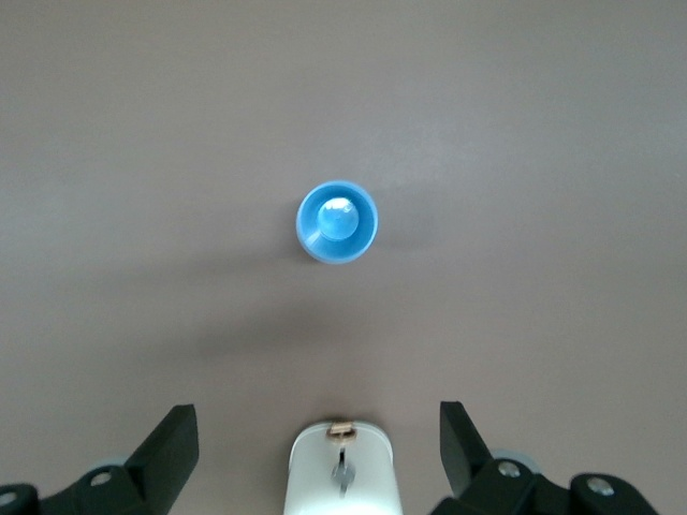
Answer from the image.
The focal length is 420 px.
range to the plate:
no plate in view
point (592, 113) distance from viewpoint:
517 millimetres
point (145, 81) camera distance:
508 millimetres
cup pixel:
(337, 221)
